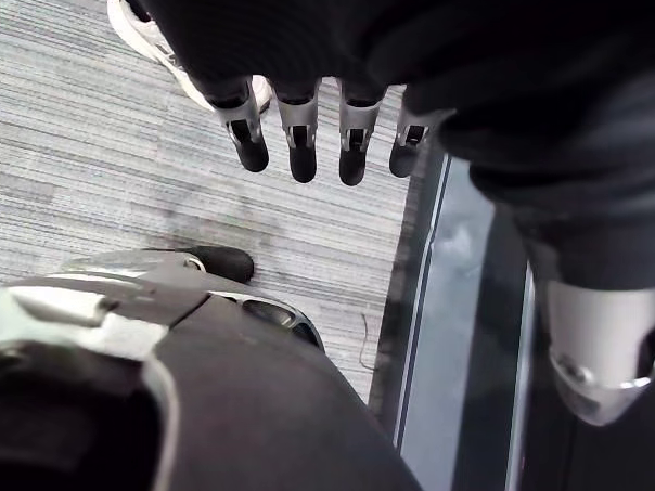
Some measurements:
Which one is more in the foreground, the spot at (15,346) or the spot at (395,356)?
the spot at (15,346)
